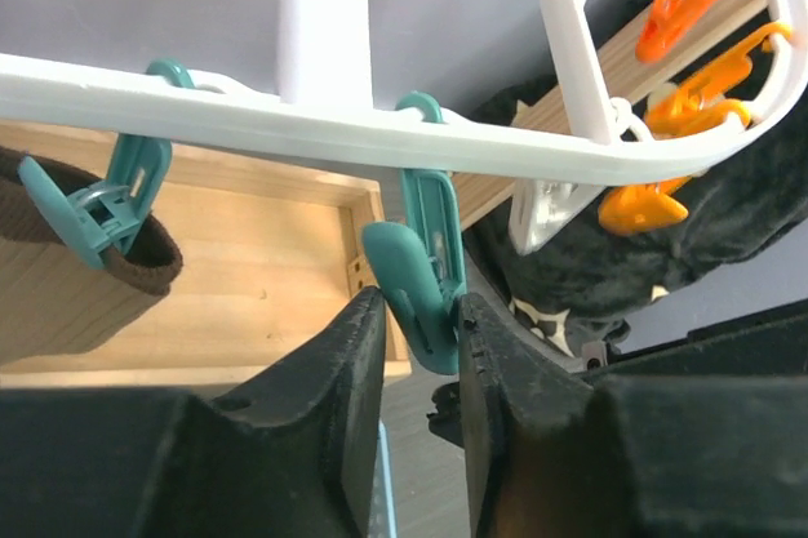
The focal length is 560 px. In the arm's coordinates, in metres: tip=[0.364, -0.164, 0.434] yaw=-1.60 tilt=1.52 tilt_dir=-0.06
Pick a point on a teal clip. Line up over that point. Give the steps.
Teal clip: pixel (414, 248)
Spot straight below the gripper: (418, 298)
Error right in the picture ≈ -0.014 m
Error up in the picture ≈ 0.001 m
Picture right, in the arm's axes = (cos(yaw), sin(yaw)) = (cos(-1.60), sin(-1.60)) = (-0.029, -1.000)
Picture up, in the arm's axes = (-sin(yaw), cos(yaw)) = (1.000, -0.029)
Move = error right × picture right + error up × picture up = -0.014 × (-0.029, -1.000) + 0.001 × (1.000, -0.029) = (0.001, 0.014) m
New position = tip + move = (0.364, -0.164) + (0.001, 0.014) = (0.365, -0.150) m
Distance to move = √(0.001² + 0.014²) = 0.014 m
Lined up to begin with (within 0.02 m)? 0.014 < 0.02, so yes
